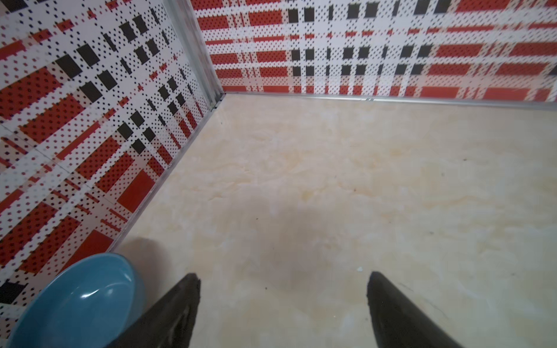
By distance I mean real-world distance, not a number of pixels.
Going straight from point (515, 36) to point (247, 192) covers 0.510 m.
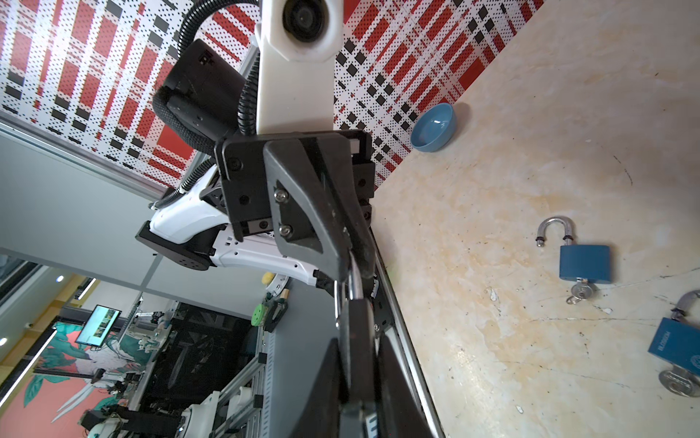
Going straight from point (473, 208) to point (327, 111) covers 0.379 m.
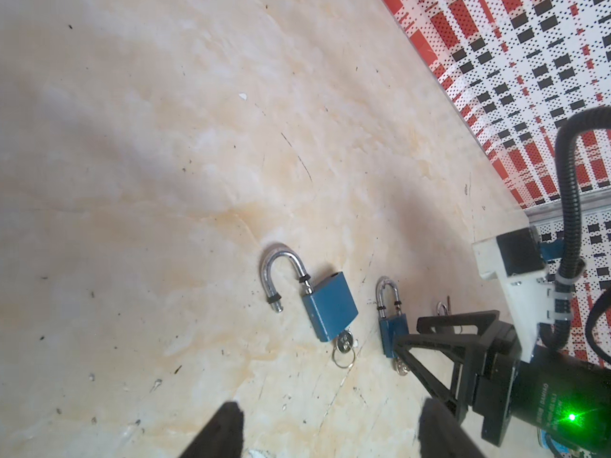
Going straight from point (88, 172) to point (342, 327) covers 0.198 m.
